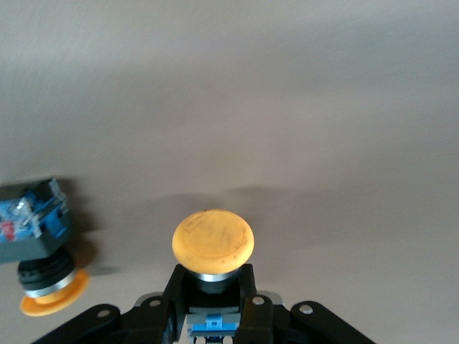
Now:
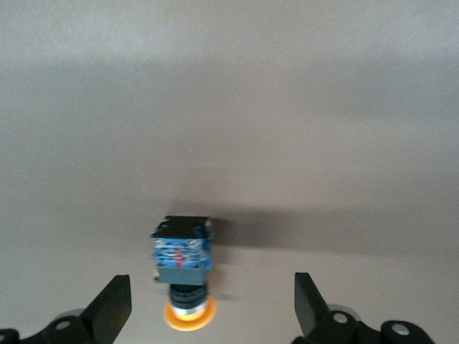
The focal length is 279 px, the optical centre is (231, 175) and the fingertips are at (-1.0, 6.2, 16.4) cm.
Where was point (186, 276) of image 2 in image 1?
[24, 250]
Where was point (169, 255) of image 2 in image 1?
out of view
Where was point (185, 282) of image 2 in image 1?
[26, 257]
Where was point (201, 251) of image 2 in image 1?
[31, 215]
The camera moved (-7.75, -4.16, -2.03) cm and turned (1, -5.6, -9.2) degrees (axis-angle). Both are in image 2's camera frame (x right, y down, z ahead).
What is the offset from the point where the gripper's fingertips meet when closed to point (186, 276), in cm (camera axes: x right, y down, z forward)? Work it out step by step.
In image 1: (24, 250)
Lens distortion: small
Corrected for the turn = (24, 250) rotated by (-1, 5.6, 9.2) degrees = (54, 220)
Disparity in x = 54 - 186 = -132 px
Pixels from centre = 54 - 231 = -177 px
Depth = (focal length · move right - pixels from centre · move ahead) / disparity = (279 · (-7.75) - (-177) · (-2.03)) / (-132) = (-2162.25 - 359.31) / (-132) = -2521.56 / (-132) = 19.1 cm
Right of the camera = (x - centre x) · depth / focal length = (186 - 231) · 19.1 / 279 = -3.1 cm
Down from the camera = (y - centre y) · depth / focal length = (276 - 175) · 19.1 / 279 = 6.9 cm
From the fingertips = (right, down, depth) - fingertips = (-3.1, 6.9, 19.1) - (-1.0, 6.2, 16.4) = (-2.1, 0.7, 2.7) cm
Between the fingers? no
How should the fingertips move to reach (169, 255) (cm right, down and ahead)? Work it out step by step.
In image 1: out of view, so can't triangulate
Estimated depth ≈ 18.5 cm
Right of the camera = (x - centre x) · depth / focal length = (169 - 231) · 18.5 / 279 = -4.1 cm
Down from the camera = (y - centre y) · depth / focal length = (255 - 175) · 18.5 / 279 = 5.3 cm
From the fingertips = (right, down, depth) - fingertips = (-4.1, 5.3, 18.5) - (-1.0, 6.2, 16.4) = (-3.1, -0.9, 2.1) cm
Between the fingers? no
